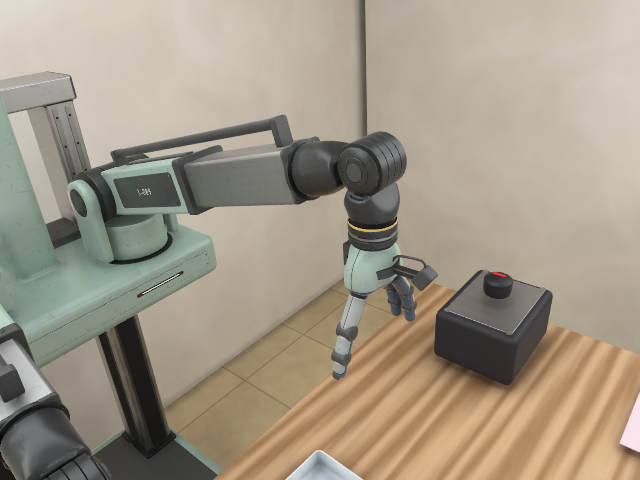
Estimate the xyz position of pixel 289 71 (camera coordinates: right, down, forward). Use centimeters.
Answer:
(-12.0, -66.2, 203.8)

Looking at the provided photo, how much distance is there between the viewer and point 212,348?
211.6 cm

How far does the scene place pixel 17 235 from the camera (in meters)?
0.940

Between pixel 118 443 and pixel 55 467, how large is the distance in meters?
1.148

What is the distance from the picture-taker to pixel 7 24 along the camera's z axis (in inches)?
49.64

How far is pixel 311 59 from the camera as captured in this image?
83.33 inches

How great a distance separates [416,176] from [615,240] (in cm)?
85.8

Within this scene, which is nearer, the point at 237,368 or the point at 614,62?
the point at 614,62

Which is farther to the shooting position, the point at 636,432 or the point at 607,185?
the point at 607,185

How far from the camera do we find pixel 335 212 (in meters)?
2.532

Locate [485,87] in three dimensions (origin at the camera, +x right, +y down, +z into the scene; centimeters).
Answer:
(64.8, -59.7, 203.2)

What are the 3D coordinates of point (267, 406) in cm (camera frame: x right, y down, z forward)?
(-20.0, 63.5, 197.8)

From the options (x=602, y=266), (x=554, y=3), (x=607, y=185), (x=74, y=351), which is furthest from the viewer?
(x=602, y=266)

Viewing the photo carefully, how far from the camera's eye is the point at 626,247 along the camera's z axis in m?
1.931

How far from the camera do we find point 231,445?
1.826 metres

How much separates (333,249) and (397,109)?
29.32 inches

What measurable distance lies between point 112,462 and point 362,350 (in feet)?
2.894

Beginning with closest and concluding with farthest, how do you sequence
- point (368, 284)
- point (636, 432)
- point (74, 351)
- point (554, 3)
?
point (368, 284)
point (636, 432)
point (74, 351)
point (554, 3)

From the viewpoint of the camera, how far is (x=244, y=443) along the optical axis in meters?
1.831

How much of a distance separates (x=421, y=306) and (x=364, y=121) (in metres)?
1.500

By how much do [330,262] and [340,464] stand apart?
1.827 meters

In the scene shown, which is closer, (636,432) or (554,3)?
(636,432)

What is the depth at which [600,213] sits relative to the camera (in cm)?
194.2
